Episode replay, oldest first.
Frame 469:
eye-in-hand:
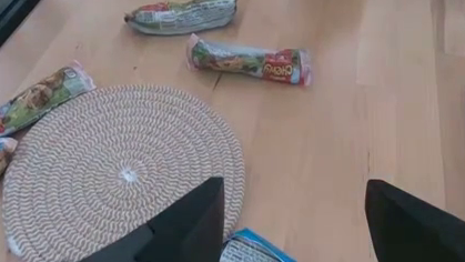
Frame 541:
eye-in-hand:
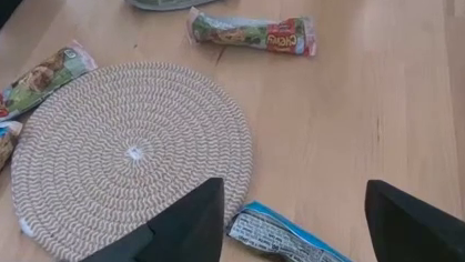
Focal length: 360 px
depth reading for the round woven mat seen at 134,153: 312 millimetres
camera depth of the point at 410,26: 396 millimetres
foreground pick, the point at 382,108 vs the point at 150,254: the point at 150,254
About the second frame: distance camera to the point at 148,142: 317 millimetres
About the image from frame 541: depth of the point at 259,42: 364 millimetres
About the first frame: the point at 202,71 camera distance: 391 millimetres
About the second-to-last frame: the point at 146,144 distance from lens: 331 millimetres
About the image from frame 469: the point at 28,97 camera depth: 336 millimetres
